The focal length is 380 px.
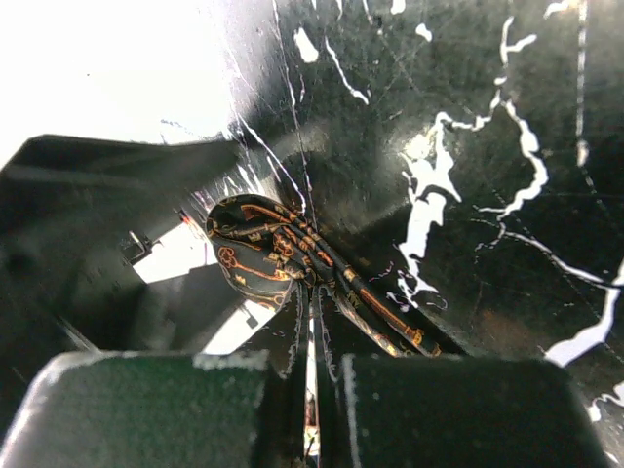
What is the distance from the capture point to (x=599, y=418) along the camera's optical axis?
0.03 meters

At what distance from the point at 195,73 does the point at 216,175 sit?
40 millimetres

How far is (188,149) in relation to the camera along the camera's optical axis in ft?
0.48

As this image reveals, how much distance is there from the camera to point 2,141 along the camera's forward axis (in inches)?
24.68

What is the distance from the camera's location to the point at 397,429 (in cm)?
3.4

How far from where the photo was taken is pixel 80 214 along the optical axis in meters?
0.14

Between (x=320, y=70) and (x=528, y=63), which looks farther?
(x=320, y=70)

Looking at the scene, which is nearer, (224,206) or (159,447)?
(159,447)

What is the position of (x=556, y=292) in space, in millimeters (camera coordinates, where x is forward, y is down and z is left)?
(61, 9, -39)

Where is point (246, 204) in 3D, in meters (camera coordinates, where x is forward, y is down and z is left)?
(0.158, -0.014, 0.029)

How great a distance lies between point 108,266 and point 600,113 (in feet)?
0.62

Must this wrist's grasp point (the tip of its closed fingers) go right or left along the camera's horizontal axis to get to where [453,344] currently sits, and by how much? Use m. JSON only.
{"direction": "right", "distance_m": 0.040}

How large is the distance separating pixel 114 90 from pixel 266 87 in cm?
38.9

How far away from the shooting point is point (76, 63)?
0.62 metres

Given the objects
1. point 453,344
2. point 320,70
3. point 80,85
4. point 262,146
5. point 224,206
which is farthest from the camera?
point 80,85

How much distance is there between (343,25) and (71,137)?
12.4 cm

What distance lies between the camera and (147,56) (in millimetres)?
189

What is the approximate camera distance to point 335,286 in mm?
137

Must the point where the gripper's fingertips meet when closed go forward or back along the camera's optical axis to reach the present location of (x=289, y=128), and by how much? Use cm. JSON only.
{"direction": "back", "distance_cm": 4.3}

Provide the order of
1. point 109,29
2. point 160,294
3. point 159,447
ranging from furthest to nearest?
point 109,29 → point 160,294 → point 159,447

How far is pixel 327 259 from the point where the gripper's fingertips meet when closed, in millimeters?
17

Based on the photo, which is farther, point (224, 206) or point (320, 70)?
point (224, 206)

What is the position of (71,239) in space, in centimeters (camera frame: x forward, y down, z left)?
(13.8, 0.0, 8.9)

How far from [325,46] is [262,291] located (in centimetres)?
10.5

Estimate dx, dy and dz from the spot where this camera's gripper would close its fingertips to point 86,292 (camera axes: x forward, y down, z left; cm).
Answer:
(1.1, 0.3, 9.5)

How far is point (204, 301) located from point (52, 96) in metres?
0.64

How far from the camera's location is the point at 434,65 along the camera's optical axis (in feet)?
0.17
